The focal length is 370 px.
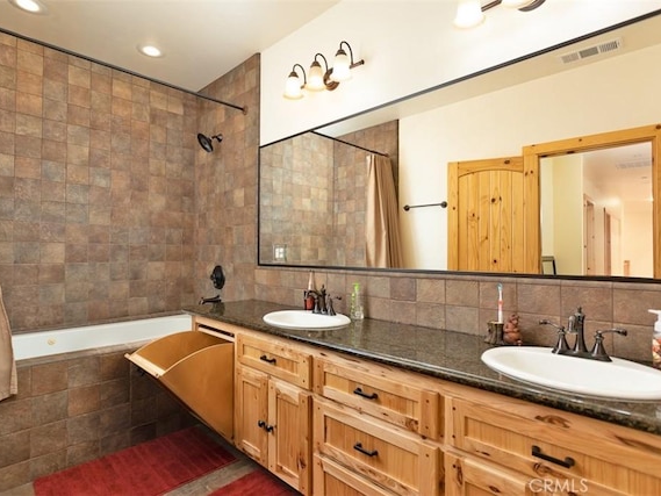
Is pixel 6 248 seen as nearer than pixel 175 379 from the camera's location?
No

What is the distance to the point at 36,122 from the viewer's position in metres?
2.63

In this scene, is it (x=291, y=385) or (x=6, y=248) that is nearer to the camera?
(x=291, y=385)

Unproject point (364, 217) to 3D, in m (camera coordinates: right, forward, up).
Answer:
(0.19, 2.17, 0.18)

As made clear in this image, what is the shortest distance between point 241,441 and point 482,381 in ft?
4.75

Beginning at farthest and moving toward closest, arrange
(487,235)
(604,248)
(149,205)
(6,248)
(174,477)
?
(149,205) → (6,248) → (174,477) → (487,235) → (604,248)

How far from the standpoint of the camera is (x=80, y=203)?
9.29 ft

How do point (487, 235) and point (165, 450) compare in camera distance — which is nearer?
point (487, 235)

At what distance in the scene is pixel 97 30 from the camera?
2508 mm

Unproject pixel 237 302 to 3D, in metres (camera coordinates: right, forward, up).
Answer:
(-0.67, 2.66, -0.39)

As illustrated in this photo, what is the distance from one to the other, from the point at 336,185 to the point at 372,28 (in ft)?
2.93

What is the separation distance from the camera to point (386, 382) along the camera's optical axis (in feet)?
4.36

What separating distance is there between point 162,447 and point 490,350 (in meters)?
2.10

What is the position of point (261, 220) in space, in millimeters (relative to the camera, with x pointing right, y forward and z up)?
(-517, 2779, 210)

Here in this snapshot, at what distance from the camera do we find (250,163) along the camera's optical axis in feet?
9.50

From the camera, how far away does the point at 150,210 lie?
3.23 metres

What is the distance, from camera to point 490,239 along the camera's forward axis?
1651mm

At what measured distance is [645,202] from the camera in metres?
1.30

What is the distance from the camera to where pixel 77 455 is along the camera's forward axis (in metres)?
2.11

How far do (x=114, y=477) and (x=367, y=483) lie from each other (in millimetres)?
1501

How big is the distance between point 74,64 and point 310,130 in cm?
198

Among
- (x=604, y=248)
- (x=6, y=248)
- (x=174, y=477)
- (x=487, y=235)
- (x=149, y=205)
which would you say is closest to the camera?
(x=604, y=248)

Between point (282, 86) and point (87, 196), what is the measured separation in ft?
5.76
